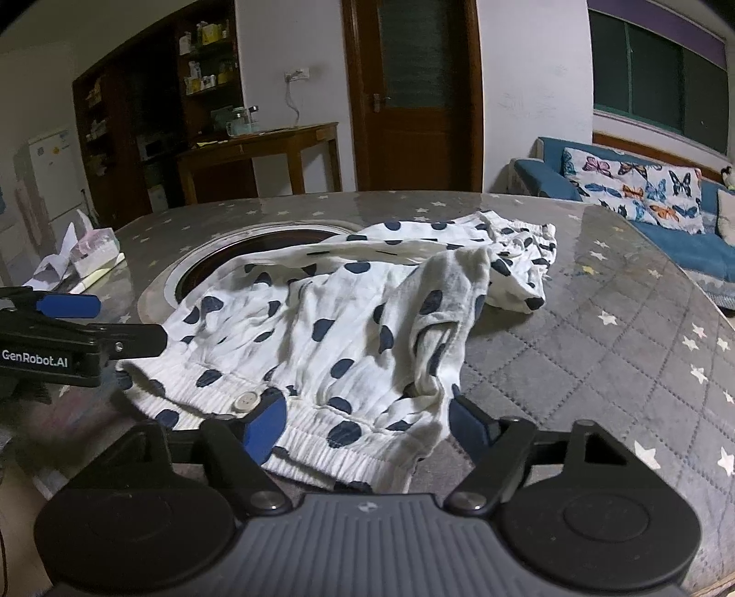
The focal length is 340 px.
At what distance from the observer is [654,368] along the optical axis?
0.203m

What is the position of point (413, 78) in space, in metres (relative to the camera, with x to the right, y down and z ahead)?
(0.287, -1.671, 1.939)

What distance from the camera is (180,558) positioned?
0.036m

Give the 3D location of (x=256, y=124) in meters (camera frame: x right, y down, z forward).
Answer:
(-0.775, -1.300, 1.929)

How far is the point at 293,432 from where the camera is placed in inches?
7.10

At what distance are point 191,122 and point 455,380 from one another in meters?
3.015

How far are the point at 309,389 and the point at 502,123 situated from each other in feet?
7.358

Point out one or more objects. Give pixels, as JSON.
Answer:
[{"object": "white button", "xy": [246, 401]}]

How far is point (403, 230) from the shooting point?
382 mm

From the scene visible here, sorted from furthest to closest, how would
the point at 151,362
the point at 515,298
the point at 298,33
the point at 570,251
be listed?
1. the point at 298,33
2. the point at 570,251
3. the point at 515,298
4. the point at 151,362

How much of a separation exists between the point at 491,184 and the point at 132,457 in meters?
2.390

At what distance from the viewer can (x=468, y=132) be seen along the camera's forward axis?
2.037 meters

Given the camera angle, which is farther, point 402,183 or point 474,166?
point 402,183

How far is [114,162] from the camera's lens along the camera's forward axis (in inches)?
99.90

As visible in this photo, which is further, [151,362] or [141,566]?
[151,362]

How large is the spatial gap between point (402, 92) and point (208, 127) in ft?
5.263

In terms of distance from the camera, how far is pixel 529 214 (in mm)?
511

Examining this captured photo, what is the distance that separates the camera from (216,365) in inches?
8.84
